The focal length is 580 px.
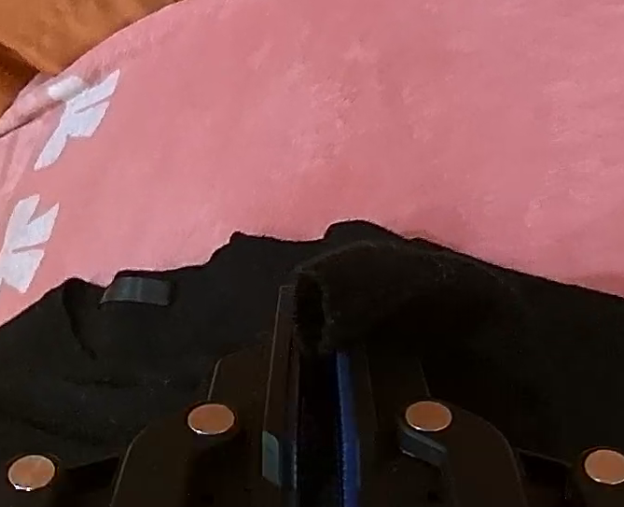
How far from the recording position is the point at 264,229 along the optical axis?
312 millimetres

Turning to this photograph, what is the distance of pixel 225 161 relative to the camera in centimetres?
35.5

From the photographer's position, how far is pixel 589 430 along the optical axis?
6.40 inches

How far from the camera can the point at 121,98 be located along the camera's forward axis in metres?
0.451

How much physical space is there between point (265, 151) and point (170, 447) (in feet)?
0.902

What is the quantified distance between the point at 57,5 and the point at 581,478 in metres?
0.499

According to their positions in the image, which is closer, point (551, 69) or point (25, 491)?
point (25, 491)

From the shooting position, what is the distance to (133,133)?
0.422m

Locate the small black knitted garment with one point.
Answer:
(145,376)

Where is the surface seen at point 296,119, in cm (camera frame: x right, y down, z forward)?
(-1.0, -7.9, 33.7)

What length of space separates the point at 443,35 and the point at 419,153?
8.1 centimetres

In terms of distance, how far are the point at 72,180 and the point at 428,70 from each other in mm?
302

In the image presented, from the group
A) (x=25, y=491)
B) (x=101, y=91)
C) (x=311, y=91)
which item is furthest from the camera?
(x=101, y=91)

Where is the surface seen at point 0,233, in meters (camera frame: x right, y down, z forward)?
(-0.283, -0.009, 0.471)

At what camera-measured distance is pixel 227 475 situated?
0.080 metres

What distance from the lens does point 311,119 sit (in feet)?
1.083

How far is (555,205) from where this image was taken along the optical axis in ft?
0.718
